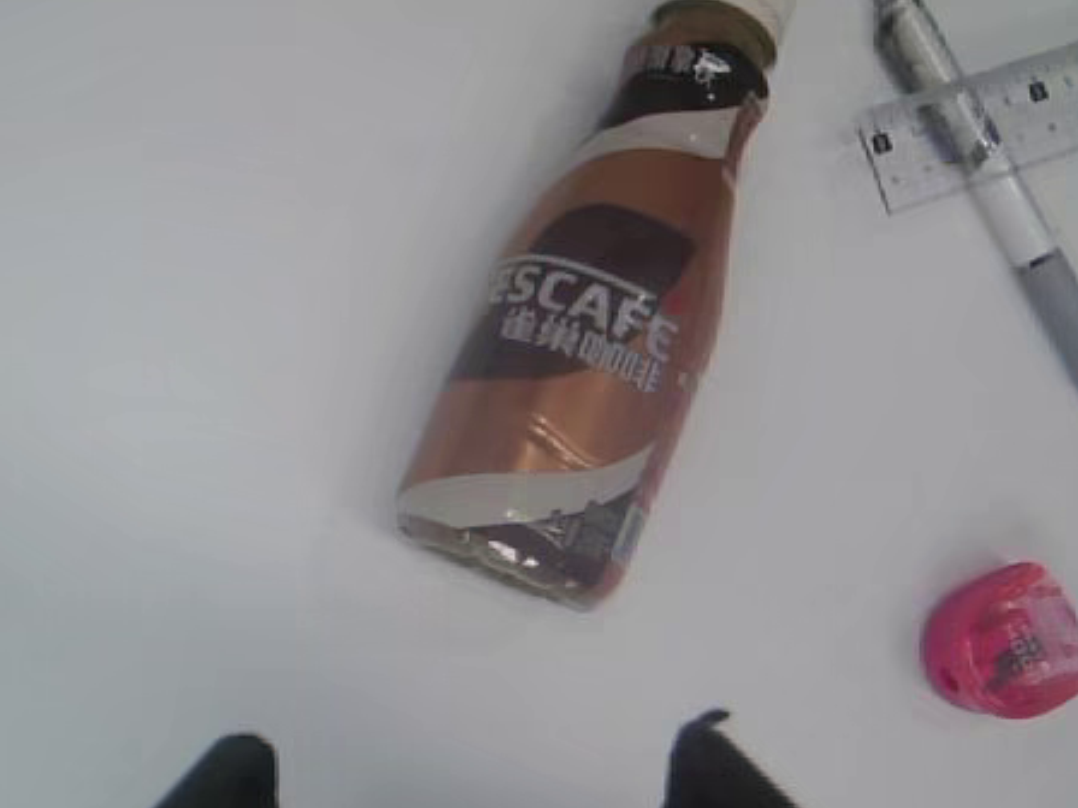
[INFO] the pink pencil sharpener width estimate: 41 millimetres
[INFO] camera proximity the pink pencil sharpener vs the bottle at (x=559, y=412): The bottle
